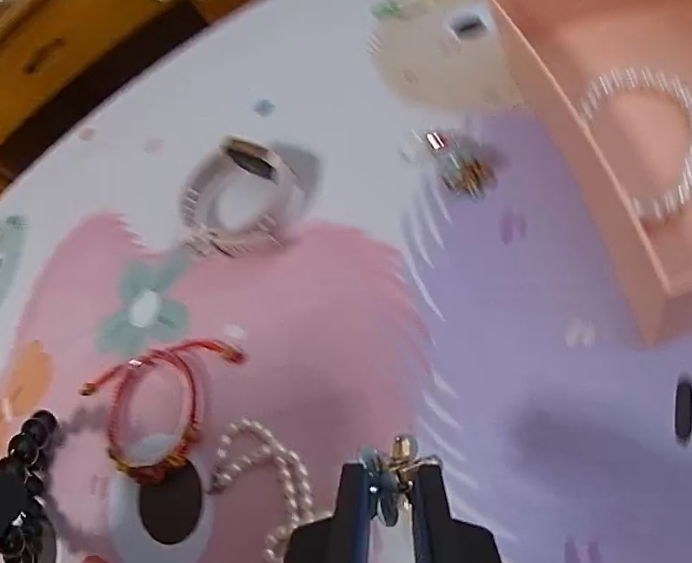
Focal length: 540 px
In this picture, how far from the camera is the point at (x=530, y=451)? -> 0.165 metres
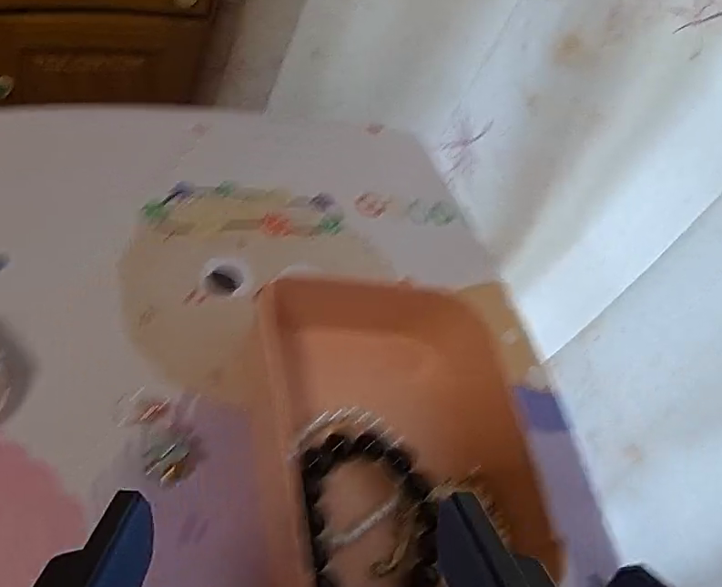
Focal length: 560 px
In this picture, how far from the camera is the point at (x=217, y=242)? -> 0.325 metres
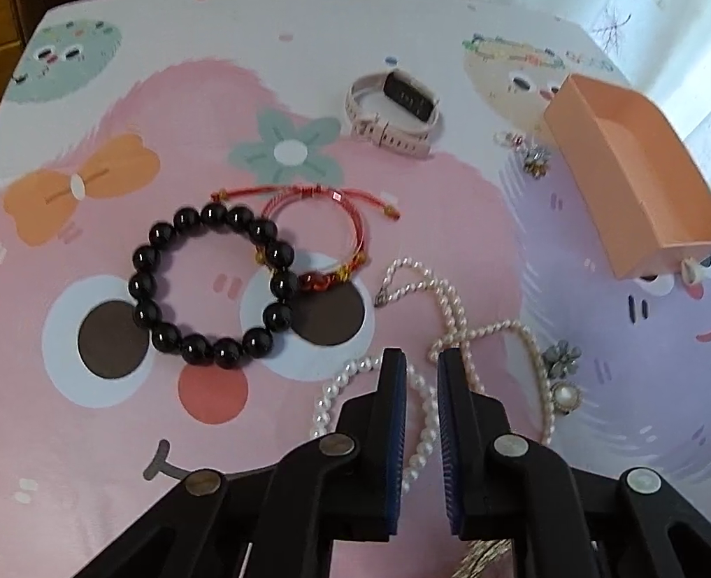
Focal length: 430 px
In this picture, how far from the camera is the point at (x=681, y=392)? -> 0.239 metres
